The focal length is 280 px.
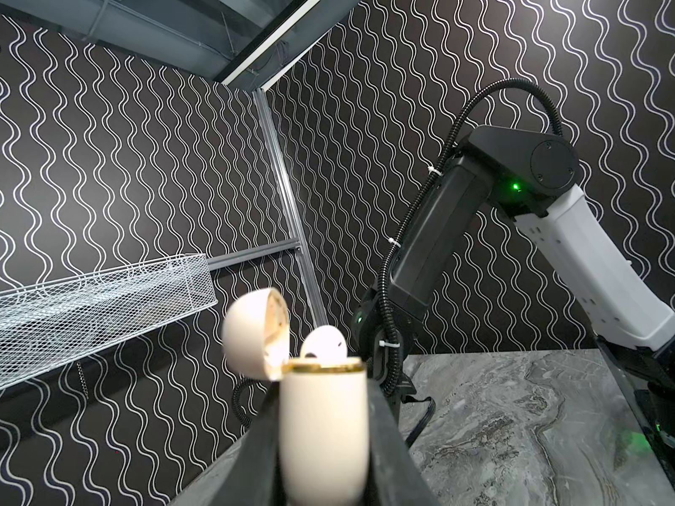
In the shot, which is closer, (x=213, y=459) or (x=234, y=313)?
(x=234, y=313)

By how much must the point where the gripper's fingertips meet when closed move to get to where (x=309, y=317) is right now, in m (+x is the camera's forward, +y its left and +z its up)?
(0.926, 0.101, -0.167)

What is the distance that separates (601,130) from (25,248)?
109.9 cm

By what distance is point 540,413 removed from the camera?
0.496 meters

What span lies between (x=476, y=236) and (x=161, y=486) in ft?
2.813

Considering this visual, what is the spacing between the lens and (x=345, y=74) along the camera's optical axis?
2.701 feet

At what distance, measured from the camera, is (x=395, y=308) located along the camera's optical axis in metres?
0.314

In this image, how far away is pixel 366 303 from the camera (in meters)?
0.339

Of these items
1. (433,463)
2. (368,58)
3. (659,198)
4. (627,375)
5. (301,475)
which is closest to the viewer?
(301,475)

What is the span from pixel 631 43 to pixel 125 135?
1064 millimetres

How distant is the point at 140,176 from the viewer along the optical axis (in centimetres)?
65.3

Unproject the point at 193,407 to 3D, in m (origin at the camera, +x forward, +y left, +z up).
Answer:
(0.650, 0.329, -0.327)

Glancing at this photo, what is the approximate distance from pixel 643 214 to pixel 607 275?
372mm

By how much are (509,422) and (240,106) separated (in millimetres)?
1076

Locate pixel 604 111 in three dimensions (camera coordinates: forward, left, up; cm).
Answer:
(56.3, -52.5, 26.1)

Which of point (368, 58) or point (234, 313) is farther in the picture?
point (368, 58)

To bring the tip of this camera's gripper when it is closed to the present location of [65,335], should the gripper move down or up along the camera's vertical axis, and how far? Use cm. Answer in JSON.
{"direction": "down", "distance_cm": 6.3}

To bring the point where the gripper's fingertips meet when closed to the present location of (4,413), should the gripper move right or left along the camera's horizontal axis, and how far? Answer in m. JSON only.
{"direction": "left", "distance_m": 0.505}

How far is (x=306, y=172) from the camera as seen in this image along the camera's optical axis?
0.987 m

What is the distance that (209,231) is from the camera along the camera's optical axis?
0.775 metres

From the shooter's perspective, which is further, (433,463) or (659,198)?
(659,198)

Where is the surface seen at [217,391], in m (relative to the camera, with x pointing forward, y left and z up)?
(0.703, 0.296, -0.315)

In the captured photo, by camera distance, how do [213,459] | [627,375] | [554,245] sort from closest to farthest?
[554,245]
[627,375]
[213,459]

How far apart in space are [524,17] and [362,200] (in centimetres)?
53.6

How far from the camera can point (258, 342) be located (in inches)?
2.68

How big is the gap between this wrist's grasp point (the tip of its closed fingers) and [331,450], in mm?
35

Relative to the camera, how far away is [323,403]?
6.4 cm
